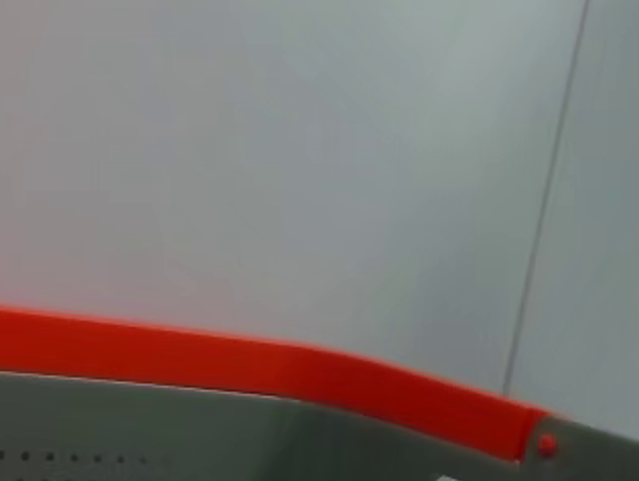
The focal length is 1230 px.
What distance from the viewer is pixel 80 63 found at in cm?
48.0

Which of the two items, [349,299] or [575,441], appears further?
[349,299]

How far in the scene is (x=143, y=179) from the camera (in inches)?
20.00

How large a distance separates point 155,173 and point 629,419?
434 millimetres

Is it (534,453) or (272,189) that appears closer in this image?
(534,453)

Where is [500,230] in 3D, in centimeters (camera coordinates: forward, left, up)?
(67.9, -10.0, 0.6)

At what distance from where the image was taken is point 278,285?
56.8 cm

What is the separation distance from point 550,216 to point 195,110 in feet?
0.878

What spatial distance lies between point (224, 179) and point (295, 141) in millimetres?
44

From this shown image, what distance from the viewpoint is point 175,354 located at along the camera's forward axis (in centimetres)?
51.0

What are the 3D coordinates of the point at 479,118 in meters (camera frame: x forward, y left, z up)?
(0.651, -0.085, 0.065)

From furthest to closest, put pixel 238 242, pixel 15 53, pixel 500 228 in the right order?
pixel 500 228 → pixel 238 242 → pixel 15 53

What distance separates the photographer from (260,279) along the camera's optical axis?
560mm

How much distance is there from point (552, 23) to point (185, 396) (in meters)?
0.312

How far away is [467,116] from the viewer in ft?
2.112

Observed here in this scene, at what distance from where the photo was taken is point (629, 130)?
0.756 metres

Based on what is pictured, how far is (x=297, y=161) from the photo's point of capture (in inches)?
22.23

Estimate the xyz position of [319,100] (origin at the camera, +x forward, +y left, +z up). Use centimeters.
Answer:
(56.8, 0.0, 6.5)

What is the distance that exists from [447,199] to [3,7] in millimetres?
267

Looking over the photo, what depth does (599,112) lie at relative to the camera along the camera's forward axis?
728 mm

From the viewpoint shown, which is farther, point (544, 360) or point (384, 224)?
point (544, 360)

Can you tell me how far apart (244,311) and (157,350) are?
0.062 metres

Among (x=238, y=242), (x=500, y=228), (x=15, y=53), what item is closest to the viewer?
(x=15, y=53)
